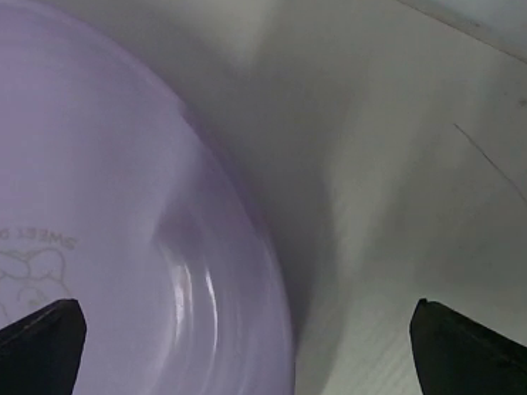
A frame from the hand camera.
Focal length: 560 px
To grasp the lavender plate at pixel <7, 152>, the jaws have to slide left.
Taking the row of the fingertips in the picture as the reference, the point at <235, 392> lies below it.
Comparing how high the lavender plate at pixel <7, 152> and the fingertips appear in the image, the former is higher.
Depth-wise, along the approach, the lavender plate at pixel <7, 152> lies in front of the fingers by 54 mm.
